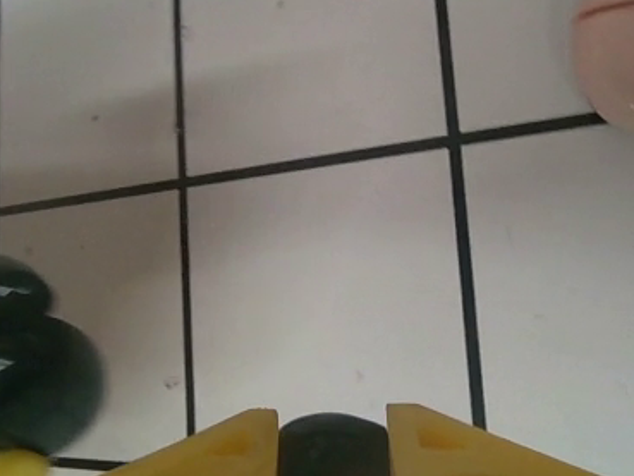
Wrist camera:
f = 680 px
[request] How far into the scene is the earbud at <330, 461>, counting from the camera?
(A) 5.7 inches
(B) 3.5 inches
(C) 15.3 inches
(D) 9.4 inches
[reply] B
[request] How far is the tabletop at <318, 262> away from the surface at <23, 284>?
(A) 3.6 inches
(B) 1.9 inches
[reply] A
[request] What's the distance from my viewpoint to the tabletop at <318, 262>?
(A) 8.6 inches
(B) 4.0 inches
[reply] A
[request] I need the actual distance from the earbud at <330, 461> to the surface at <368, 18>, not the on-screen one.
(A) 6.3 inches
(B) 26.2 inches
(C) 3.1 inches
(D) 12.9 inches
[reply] A
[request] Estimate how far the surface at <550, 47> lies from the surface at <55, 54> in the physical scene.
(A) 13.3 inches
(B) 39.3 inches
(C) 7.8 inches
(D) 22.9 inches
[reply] C
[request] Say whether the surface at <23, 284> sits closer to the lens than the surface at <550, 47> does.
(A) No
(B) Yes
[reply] B
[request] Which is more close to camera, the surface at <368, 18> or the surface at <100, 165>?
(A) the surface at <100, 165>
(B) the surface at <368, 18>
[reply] B
